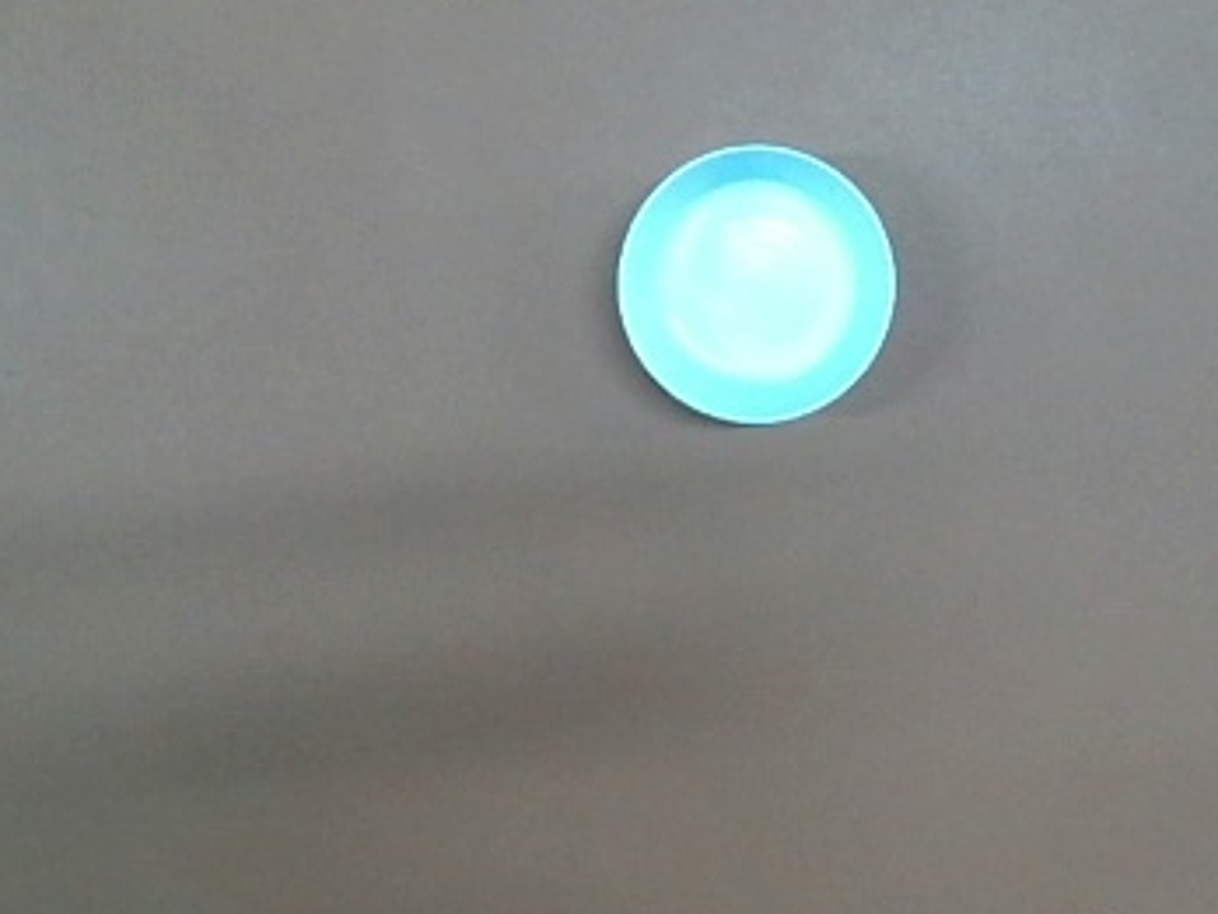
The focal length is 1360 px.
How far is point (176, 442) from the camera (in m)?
0.645
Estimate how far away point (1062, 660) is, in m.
0.655
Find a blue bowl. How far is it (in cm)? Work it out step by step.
Position in the image: (757, 281)
Edge pixels: (617, 285), (897, 285)
Size in pixels = 897 - 617 = 280 px
Actual size: about 12.4 cm
Distance from the camera = focal length * actual size / size in pixels = 1360 * 12.4 / 280 = 60.2 cm
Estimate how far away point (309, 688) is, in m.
0.662
